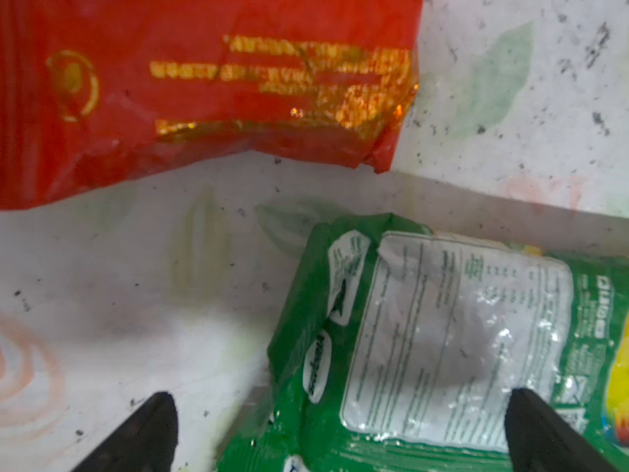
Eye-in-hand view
If you spun the picture half a turn, which of the green packet at [424, 319] or the red packet at [191, 15] would sit lower in the frame? the red packet
For someone facing the lens head-on, which arm, left or right, could reach the red packet at [191, 15] without crossing their body? right
A scan reads the image's pixels row by row starting from the top. Which does it reach first, the red packet at [191, 15] or the green packet at [424, 319]? the red packet
In a frame centered on the red packet at [191, 15] with image x pointing right, is the x coordinate of the green packet at [424, 319] negative or positive? positive
